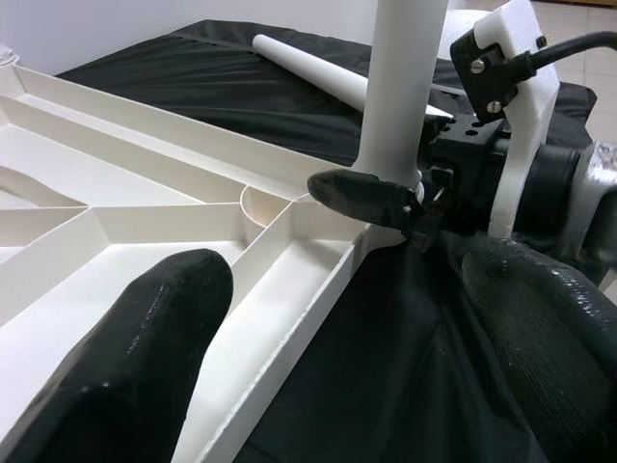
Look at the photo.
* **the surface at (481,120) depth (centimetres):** 18.9
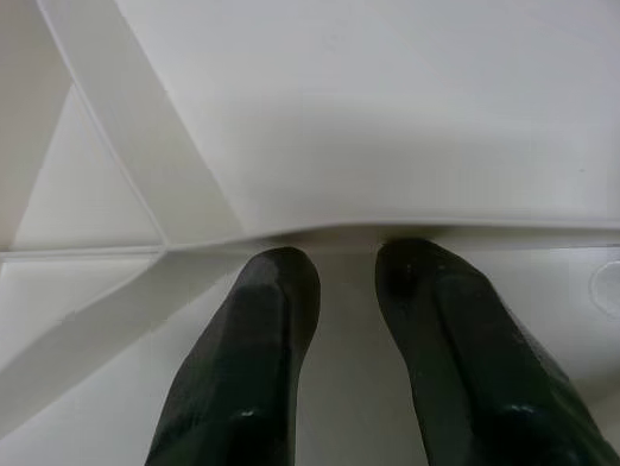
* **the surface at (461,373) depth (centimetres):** 6.1
